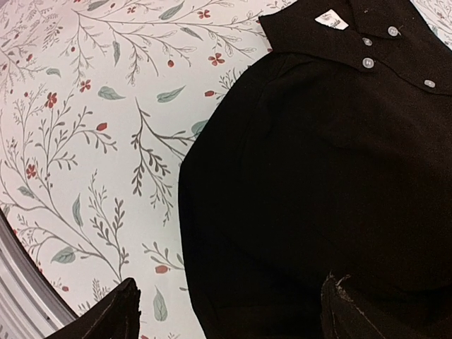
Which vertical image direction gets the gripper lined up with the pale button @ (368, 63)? up
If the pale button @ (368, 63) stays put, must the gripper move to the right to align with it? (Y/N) Y
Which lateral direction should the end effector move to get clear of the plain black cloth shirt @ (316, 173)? left
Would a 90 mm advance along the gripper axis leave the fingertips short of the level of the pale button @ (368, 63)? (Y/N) Y
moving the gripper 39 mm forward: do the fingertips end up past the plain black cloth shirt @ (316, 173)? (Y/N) N
